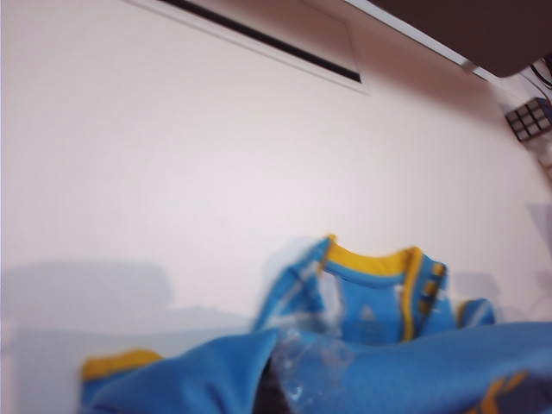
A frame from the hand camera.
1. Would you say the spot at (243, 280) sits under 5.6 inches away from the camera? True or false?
False.
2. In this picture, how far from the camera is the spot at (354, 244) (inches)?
Approx. 13.9 inches.
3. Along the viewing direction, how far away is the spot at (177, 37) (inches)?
Approx. 12.9 inches.
